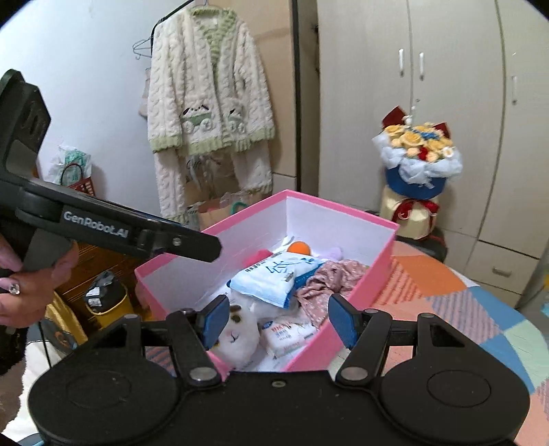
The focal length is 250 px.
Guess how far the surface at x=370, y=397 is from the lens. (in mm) Around 48 mm.
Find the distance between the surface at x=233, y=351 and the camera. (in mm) Somewhere near 230 mm.
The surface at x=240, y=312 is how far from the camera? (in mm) Approximately 251 mm.
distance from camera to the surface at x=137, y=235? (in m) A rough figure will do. Close to 0.12 m.
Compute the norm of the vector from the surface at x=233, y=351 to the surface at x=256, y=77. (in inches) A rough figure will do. roughly 42 in
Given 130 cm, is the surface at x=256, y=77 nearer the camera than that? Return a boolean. true
